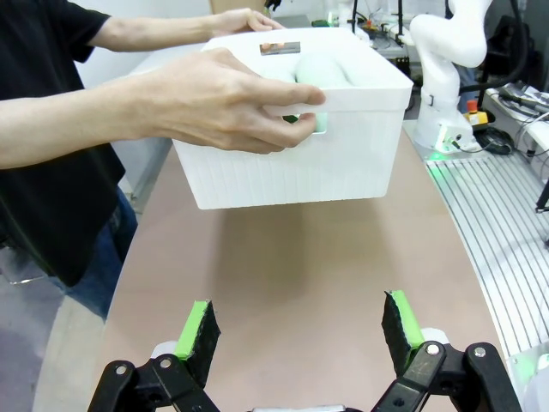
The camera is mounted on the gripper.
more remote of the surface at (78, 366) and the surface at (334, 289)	The surface at (78, 366).
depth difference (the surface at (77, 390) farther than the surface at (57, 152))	921 millimeters.
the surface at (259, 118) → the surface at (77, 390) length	1692 millimeters.
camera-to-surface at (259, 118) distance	227 millimeters.
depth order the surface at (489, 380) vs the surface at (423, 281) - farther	The surface at (423, 281).
